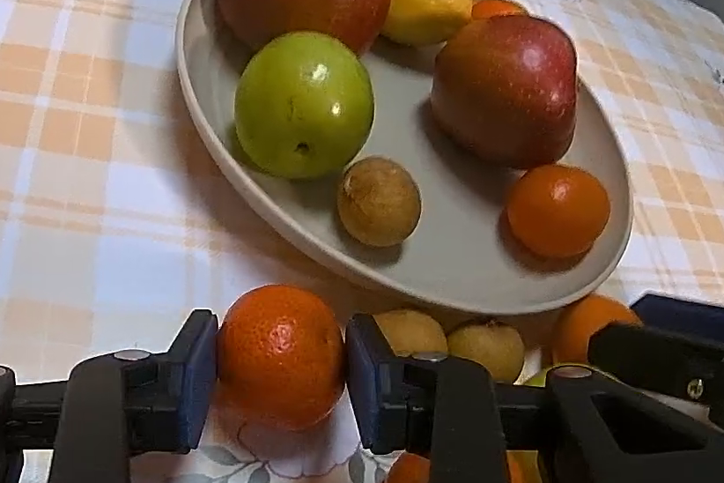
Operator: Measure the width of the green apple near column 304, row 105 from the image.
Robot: 4.4 centimetres
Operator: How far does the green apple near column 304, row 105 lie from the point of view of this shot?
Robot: 19.9 centimetres
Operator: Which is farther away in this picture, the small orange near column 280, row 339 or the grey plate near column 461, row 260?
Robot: the grey plate
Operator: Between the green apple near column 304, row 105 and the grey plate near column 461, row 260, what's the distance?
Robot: 8.2 centimetres
